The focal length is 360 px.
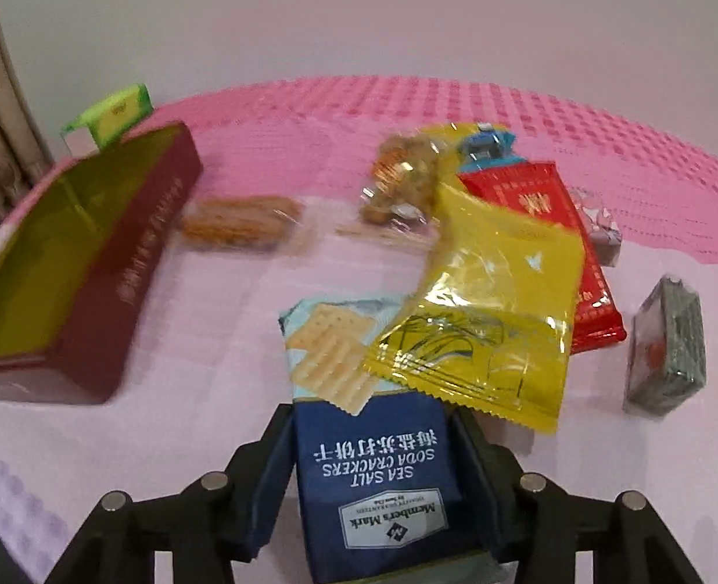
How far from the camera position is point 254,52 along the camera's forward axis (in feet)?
1.384

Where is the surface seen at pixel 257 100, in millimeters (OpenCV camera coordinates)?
(-133, -248, 401)

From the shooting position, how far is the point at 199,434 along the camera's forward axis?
0.137m

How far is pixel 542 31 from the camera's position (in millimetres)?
310

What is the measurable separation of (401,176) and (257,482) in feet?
0.581

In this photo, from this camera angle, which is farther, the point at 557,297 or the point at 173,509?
the point at 557,297

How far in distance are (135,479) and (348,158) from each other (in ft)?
0.836

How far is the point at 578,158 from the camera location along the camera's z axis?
25.9 cm

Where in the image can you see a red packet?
[589, 265]

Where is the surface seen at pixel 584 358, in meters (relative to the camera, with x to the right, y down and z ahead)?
(0.107, 0.030, 0.142)

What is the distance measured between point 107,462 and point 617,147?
48.4cm

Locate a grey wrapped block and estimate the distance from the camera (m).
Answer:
(667,346), 0.106 m

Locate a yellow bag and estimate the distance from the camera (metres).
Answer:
(484, 317), 0.123 metres

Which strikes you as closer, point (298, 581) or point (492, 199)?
point (298, 581)

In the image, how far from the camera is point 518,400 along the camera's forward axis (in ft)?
0.362

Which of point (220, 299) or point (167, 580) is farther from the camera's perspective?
point (220, 299)

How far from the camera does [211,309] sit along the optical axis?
0.182m

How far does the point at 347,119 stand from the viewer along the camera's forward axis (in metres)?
0.322

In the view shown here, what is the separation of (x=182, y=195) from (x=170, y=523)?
24.8 cm

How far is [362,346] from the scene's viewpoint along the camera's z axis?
0.407 ft
